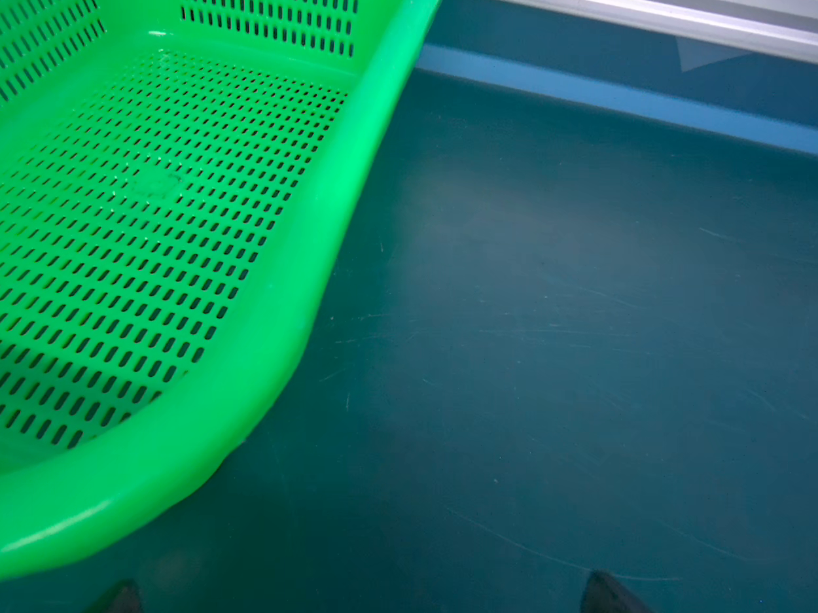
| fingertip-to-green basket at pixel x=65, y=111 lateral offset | Left: 19.0 cm |
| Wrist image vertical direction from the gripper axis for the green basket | Up |
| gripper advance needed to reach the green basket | 24.3 cm |
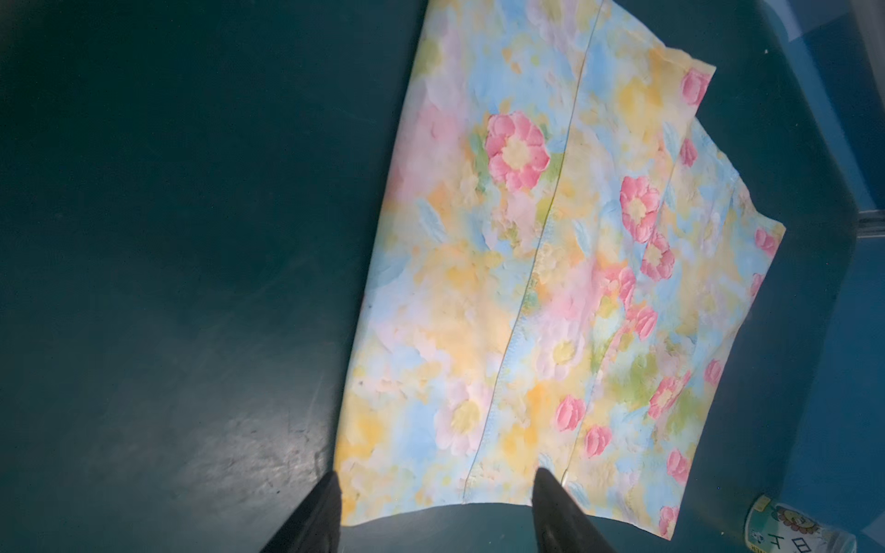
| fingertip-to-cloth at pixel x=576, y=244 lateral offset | Right: 10.3 cm |
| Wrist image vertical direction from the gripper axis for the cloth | Up |
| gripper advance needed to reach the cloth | 15.8 cm |
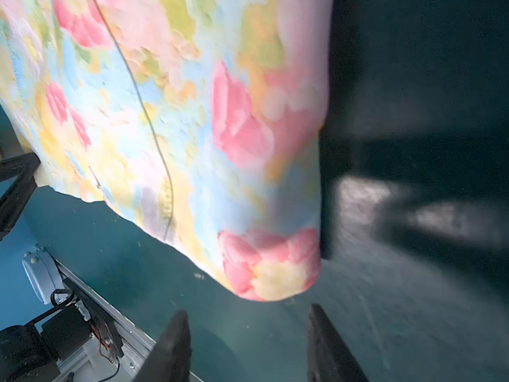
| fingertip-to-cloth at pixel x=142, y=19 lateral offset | Left: 4.2 cm |
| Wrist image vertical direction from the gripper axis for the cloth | Up |
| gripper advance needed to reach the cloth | 6.3 cm |
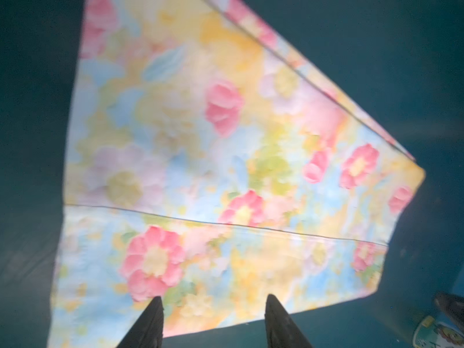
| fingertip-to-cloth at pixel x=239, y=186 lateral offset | Right: 2.1 cm |
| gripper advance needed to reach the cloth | 8.7 cm |
